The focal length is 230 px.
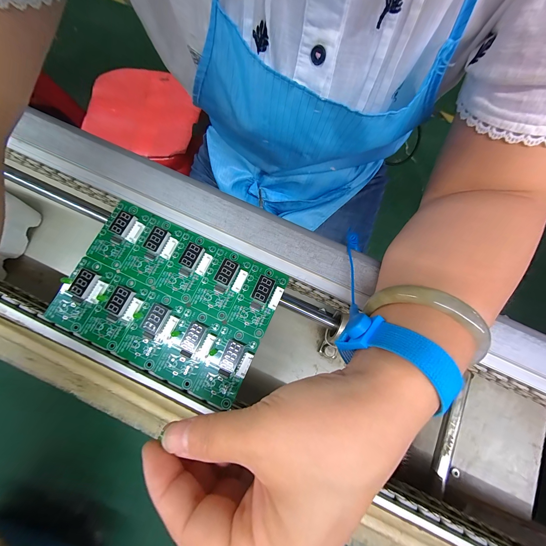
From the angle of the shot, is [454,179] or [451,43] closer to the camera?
[451,43]

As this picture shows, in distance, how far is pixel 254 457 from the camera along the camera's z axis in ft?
0.322

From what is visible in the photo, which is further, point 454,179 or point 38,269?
point 38,269

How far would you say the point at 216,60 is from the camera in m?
0.176

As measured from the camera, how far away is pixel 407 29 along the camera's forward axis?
0.147 meters

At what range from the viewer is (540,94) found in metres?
0.141

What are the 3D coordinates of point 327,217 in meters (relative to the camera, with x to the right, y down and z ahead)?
(0.090, -0.092, 0.383)

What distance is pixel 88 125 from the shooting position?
0.568 m

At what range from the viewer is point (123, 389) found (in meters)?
0.182

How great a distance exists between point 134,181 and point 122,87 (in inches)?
24.23

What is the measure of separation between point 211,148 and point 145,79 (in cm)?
47.2

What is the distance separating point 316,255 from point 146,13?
8.82 inches

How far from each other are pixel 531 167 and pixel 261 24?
0.223 meters

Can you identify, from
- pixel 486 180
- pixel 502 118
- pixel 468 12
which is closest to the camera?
pixel 468 12

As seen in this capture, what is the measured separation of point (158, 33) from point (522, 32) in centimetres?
24.5

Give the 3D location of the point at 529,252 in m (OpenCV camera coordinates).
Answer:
(0.178, -0.014, 0.161)

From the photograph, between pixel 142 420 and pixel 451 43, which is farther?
pixel 142 420

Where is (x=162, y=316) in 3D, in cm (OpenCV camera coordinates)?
(-9.5, 3.7, 19.9)

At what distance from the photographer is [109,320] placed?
204mm

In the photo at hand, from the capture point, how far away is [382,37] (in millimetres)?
153

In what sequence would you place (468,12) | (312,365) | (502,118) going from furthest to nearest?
(312,365) → (502,118) → (468,12)

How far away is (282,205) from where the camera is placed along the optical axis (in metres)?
0.387

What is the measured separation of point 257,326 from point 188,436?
0.100 metres
